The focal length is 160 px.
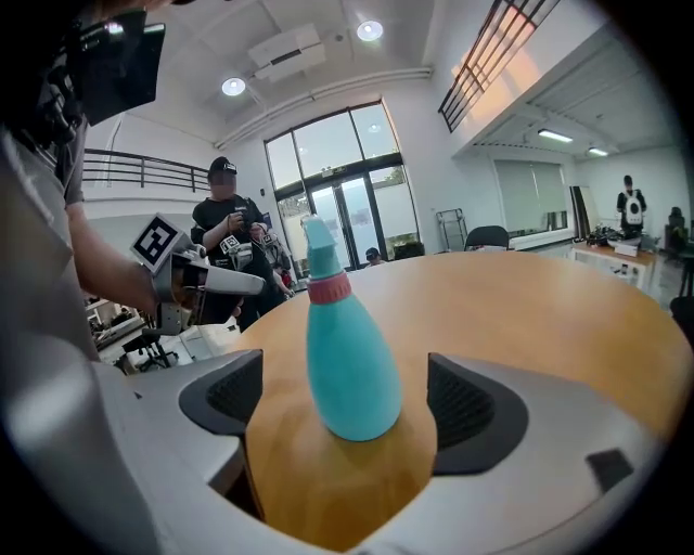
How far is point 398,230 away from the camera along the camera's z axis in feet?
12.405

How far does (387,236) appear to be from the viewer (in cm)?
386.1

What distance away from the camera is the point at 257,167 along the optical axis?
3726mm

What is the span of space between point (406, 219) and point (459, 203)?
4.299 ft

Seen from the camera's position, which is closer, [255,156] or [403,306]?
[403,306]

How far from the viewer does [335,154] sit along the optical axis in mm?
3532

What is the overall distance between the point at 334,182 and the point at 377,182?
1060 mm

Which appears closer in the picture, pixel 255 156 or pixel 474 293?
pixel 474 293

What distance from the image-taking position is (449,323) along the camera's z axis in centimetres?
23.2

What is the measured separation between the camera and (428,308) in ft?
0.976

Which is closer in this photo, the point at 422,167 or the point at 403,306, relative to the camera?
the point at 403,306

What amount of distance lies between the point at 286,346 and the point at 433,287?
366 millimetres

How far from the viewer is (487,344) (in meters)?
0.163

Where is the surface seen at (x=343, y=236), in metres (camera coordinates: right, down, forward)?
(0.034, -1.006, 4.062)

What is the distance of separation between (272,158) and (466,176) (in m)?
4.993

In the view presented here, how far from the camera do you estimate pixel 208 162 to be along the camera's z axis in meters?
3.103

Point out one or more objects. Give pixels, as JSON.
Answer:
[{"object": "bottle", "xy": [348, 369]}]

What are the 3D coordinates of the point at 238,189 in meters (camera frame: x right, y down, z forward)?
(-2.980, -2.518, 3.916)
